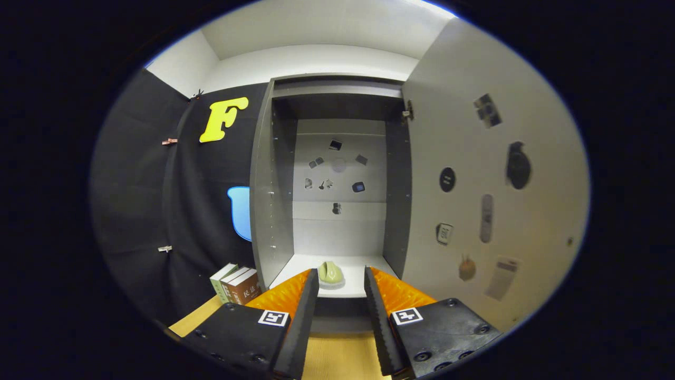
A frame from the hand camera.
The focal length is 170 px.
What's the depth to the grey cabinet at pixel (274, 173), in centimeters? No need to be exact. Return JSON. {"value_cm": 46}
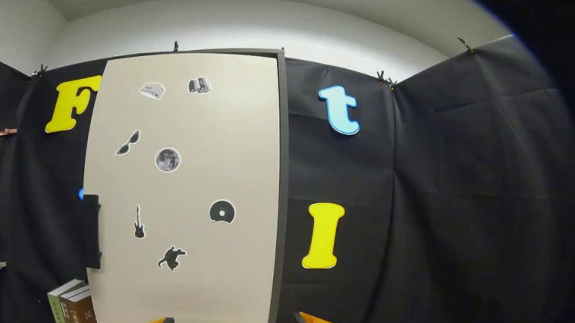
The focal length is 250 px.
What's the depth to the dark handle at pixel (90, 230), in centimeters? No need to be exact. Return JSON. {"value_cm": 30}
